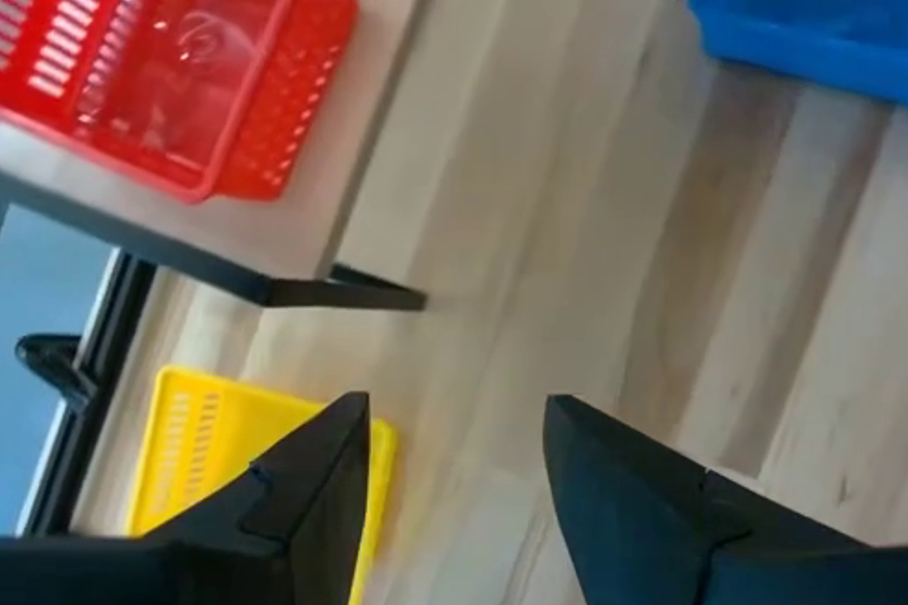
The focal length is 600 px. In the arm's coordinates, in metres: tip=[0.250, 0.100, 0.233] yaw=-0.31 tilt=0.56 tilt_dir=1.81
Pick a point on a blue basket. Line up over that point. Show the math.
Blue basket: at (849, 19)
Going straight down, the gripper lands at: (568, 404)
Offset right in the picture ~ 0.155 m
Offset up in the picture ~ 0.206 m
Picture right, in the arm's axes = (cos(yaw), sin(yaw)) = (cos(-0.31), sin(-0.31)) = (0.952, -0.305)
Picture up, in the arm's axes = (-sin(yaw), cos(yaw)) = (0.305, 0.952)
Move = offset right * picture right + offset up * picture up = 0.155 * (0.952, -0.305) + 0.206 * (0.305, 0.952) = (0.210, 0.149) m
New position = tip + move = (0.250, 0.100) + (0.210, 0.149) = (0.460, 0.249) m
Length of the move = sqrt(0.210**2 + 0.149**2) = 0.257 m
Lined up already (within 0.02 m)? 0.257 >= 0.02, so no
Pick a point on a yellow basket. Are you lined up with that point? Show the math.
Yellow basket: at (218, 421)
Going straight down, the gripper lands at: (568, 404)
Offset right in the picture ~ -0.230 m
Offset up in the picture ~ -0.013 m
Picture right, in the arm's axes = (cos(yaw), sin(yaw)) = (cos(-0.31), sin(-0.31)) = (0.952, -0.305)
Picture up, in the arm's axes = (-sin(yaw), cos(yaw)) = (0.305, 0.952)
Move = offset right * picture right + offset up * picture up = -0.230 * (0.952, -0.305) + (-0.013) * (0.305, 0.952) = (-0.223, 0.058) m
New position = tip + move = (0.250, 0.100) + (-0.223, 0.058) = (0.027, 0.158) m
Length of the move = sqrt((-0.223)**2 + 0.058**2) = 0.230 m
Lined up (within 0.02 m)? 0.230 >= 0.02, so no
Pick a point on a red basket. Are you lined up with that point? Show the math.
Red basket: at (165, 74)
Going straight down, the gripper lands at: (568, 404)
Offset right in the picture ~ -0.158 m
Offset up in the picture ~ 0.147 m
Picture right, in the arm's axes = (cos(yaw), sin(yaw)) = (cos(-0.31), sin(-0.31)) = (0.952, -0.305)
Picture up, in the arm's axes = (-sin(yaw), cos(yaw)) = (0.305, 0.952)
Move = offset right * picture right + offset up * picture up = -0.158 * (0.952, -0.305) + 0.147 * (0.305, 0.952) = (-0.106, 0.188) m
New position = tip + move = (0.250, 0.100) + (-0.106, 0.188) = (0.144, 0.288) m
Length of the move = sqrt((-0.106)**2 + 0.188**2) = 0.216 m
Lined up (within 0.02 m)? 0.216 >= 0.02, so no
